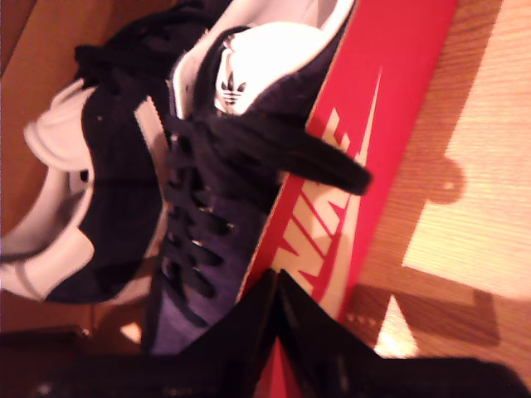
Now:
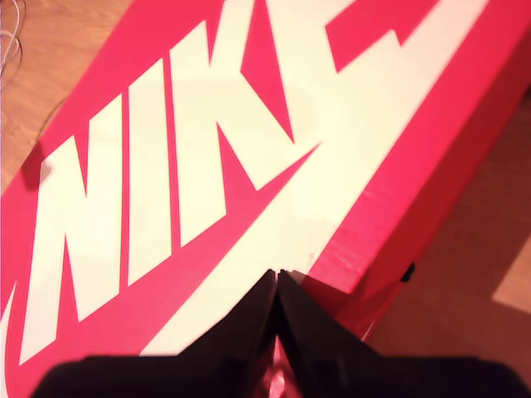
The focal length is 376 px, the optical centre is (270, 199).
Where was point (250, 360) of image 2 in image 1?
on the gripper
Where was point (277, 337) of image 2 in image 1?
on the gripper
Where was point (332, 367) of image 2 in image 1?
on the gripper
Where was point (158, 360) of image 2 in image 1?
on the gripper
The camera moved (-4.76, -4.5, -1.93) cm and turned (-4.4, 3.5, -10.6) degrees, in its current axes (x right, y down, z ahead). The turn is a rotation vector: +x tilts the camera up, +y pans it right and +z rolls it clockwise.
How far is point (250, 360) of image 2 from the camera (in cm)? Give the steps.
Same point in image 1: it moves with the camera, so can't triangulate
Depth: about 7.8 cm
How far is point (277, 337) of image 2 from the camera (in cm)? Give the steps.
Same point in image 1: it moves with the camera, so can't triangulate
Depth: about 11.6 cm
